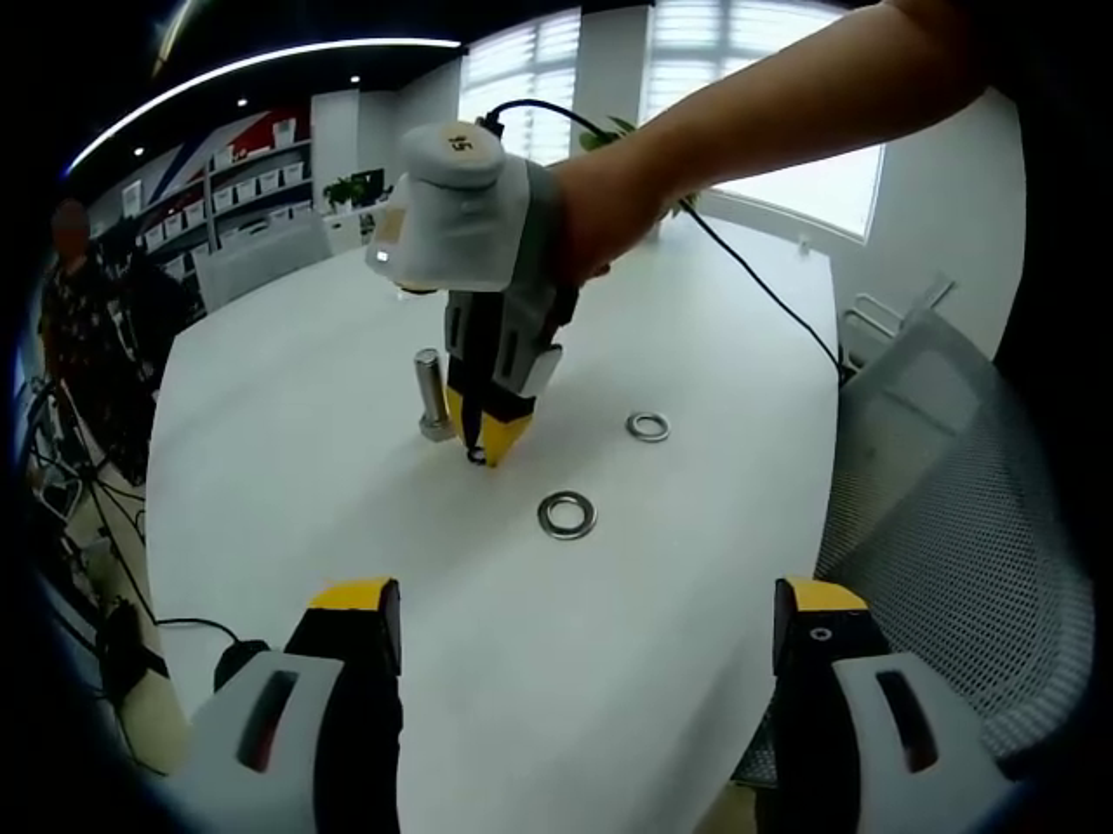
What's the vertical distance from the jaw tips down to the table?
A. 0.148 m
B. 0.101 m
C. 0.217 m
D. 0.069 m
D

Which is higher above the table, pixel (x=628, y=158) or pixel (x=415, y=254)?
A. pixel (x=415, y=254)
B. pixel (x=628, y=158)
B

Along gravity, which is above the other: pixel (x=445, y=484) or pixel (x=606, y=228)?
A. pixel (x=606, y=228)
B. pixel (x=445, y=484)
A

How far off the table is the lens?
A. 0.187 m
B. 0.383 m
A

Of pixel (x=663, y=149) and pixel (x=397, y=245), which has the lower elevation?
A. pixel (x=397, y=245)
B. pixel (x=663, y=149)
A

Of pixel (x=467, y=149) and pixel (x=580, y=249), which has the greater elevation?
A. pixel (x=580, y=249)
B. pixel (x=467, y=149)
B

